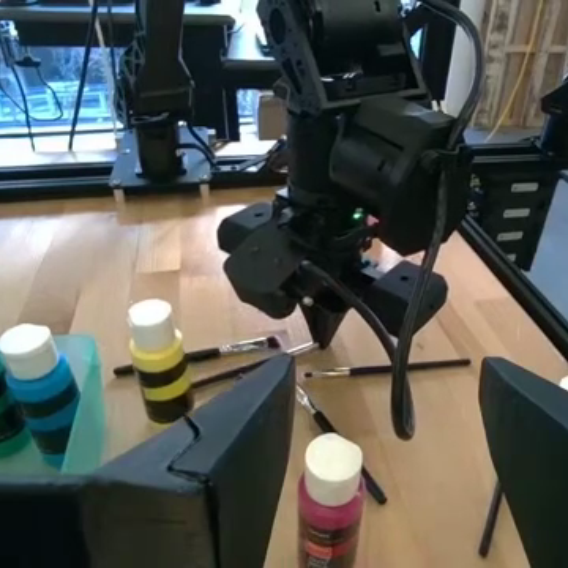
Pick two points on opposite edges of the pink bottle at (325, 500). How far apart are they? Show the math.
Physical span ≈ 3.1 cm
Edges: (298, 500), (363, 500)
Apparent span = 363 − 298 = 65 px
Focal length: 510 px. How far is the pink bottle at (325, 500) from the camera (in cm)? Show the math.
Distance = focal length × physical span / apparent span = 510 × 3.1 / 65 = 24.3 cm
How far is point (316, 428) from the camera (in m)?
0.375
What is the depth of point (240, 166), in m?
0.697
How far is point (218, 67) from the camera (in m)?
1.019
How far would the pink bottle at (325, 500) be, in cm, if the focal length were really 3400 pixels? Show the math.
Distance = focal length × physical span / apparent span = 3400 × 3.1 / 65 = 162.2 cm
